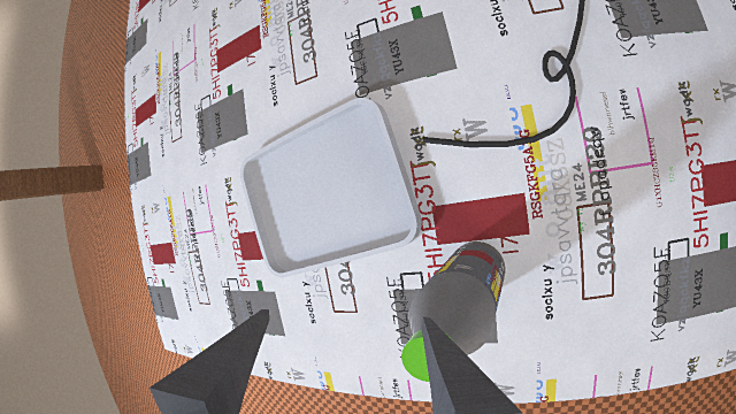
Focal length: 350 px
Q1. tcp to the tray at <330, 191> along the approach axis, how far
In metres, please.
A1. 0.263 metres

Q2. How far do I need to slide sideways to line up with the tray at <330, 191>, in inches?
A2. 1.5 inches left

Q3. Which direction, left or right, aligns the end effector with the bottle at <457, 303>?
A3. right

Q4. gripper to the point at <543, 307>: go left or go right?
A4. right

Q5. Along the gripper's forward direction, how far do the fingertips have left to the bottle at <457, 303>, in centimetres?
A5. 4.0 centimetres

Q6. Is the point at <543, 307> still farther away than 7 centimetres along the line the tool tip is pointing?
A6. yes

